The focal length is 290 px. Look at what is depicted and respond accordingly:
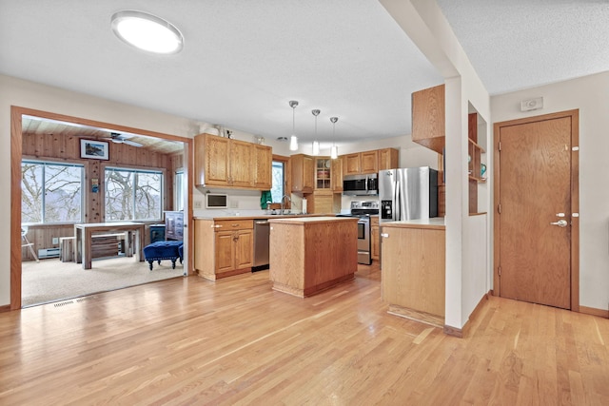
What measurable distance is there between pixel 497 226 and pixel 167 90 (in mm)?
4282

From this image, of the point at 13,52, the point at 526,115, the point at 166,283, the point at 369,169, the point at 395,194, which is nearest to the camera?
the point at 13,52

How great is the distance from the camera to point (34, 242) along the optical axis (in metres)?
5.95

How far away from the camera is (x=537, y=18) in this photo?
6.75 feet

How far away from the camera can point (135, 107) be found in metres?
4.00

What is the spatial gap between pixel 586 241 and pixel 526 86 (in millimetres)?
1760

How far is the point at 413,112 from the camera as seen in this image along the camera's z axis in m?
2.80

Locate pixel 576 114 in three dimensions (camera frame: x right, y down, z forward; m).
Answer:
(2.82, -0.92, 2.97)

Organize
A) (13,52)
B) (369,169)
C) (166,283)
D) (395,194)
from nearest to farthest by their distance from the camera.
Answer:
1. (13,52)
2. (166,283)
3. (395,194)
4. (369,169)

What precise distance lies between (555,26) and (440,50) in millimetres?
986

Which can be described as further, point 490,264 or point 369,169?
point 369,169

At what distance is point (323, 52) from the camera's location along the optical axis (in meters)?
2.54

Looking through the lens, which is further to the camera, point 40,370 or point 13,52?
point 13,52

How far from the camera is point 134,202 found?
7.40 metres

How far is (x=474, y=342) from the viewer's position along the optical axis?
227 cm

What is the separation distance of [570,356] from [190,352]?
2.76 metres

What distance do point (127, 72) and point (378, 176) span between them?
14.1 ft

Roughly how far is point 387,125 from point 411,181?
1060mm

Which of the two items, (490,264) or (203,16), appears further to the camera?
(490,264)

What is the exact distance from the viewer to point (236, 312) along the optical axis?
2.92 metres

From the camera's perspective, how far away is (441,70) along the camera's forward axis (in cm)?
229

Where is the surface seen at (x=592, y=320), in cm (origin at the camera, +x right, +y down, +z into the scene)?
(273, 112, 272)

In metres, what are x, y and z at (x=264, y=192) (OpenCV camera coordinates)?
(-0.81, -0.21, 5.76)
